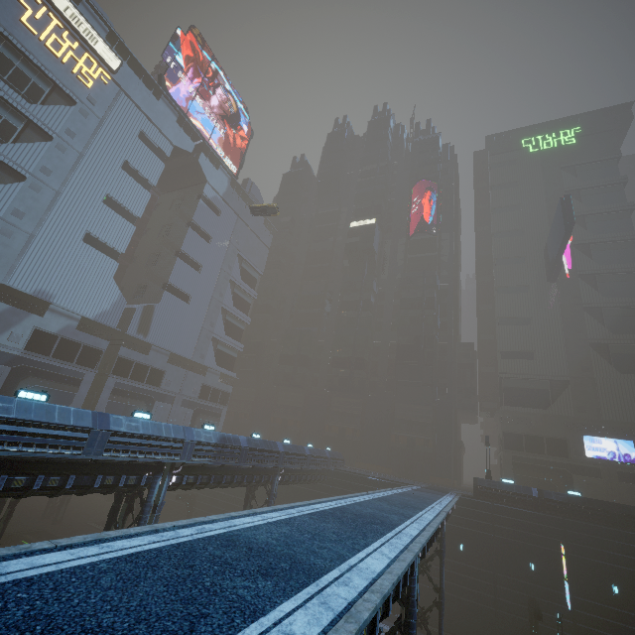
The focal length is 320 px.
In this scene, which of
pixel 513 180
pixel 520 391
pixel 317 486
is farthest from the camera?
pixel 513 180

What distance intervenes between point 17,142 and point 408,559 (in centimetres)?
4914

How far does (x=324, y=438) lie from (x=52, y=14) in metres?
68.1

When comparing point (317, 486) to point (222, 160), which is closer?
point (317, 486)

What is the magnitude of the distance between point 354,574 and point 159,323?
48.3m

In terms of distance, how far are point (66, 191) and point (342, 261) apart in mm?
50944

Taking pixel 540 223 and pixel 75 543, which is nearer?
pixel 75 543

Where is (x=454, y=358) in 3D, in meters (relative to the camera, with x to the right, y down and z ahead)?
(24.90, 7.46, 57.53)

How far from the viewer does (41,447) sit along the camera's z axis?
13.7 meters

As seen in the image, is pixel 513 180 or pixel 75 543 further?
pixel 513 180

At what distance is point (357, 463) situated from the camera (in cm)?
5394

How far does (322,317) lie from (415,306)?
2039 centimetres

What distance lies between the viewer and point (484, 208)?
67.8 metres

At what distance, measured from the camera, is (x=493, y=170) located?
67.3 meters

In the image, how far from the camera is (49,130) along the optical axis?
35.7m

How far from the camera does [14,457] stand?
1305 cm

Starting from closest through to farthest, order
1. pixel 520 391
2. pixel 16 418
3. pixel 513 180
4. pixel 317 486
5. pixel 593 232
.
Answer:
pixel 16 418 < pixel 317 486 < pixel 520 391 < pixel 593 232 < pixel 513 180

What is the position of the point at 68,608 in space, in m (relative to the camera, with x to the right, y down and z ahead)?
(-2.91, 3.41, 3.72)

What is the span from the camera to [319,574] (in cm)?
601

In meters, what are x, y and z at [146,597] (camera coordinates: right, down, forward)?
(-2.28, 3.73, 4.22)

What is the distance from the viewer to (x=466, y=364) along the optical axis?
2223 inches

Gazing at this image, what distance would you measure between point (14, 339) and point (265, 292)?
47.0 m

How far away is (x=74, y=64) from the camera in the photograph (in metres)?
38.1
